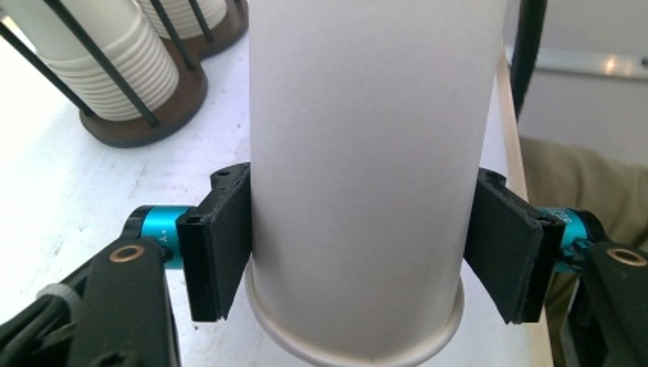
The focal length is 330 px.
How far apart, point to point, are the paper cup near (359, 176) and the spot at (569, 188)? Give it in cm. A rough figure will do. Tell me briefly. The 3D distance between the paper cup near (359, 176) and the spot at (569, 188) comes to 31cm.
Give the depth of the paper cup near (359, 176) relative to the camera. Give it in cm. A rough figure will do. Tell me briefly. The paper cup near (359, 176) sits 6cm from the camera.
How far away does the spot at (32, 289) sit from the point where this was shot? Give it in cm. A rough figure will do. Tell me briefly. Seen from the camera, the spot at (32, 289) lies at a depth of 21cm.
Work out how far the spot at (61, 127) is from the camera's viewpoint. Give it in cm. A rough figure will do. Tell me briefly. In camera coordinates, the spot at (61, 127) has a depth of 29cm.
How far off is the spot at (243, 124) from the spot at (61, 127)? Give it in cm. A rough figure will do. Tell me briefly. The estimated distance from the spot at (243, 124) to the spot at (61, 127) is 16cm.
Depth of the spot at (349, 251) from the viewer? Give it in cm. A rough figure will do. Tell me briefly. The distance from the camera to the spot at (349, 251) is 7cm.
